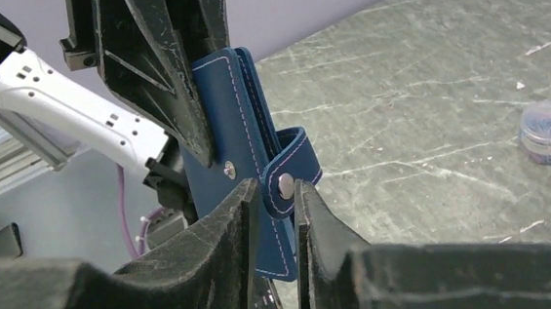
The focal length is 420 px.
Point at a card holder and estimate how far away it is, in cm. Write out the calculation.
Pixel: (263, 153)
Endpoints: (206, 57), (295, 279)
Size in the image = √((295 − 206)² + (279 − 57)²) = 239 px
Real size ≈ 10.4 cm
Distance = focal length × real size ÷ size in the image = 420 × 10.4 ÷ 239 = 18.3 cm
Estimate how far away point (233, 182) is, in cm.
19.7
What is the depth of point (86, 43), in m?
0.220
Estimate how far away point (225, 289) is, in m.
0.079
